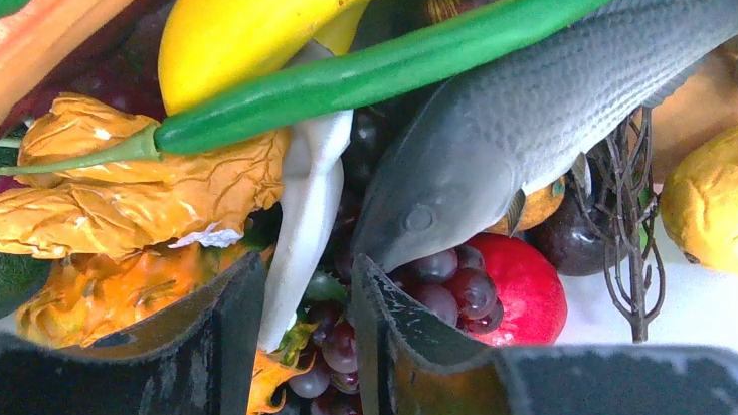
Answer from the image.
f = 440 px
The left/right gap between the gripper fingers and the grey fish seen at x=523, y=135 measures 7.2 cm to the right.
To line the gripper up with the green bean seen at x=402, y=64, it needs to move 2.7 cm to the right.
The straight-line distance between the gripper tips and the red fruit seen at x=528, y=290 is 12.1 cm.
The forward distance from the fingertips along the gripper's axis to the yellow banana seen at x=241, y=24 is 3.4 cm.
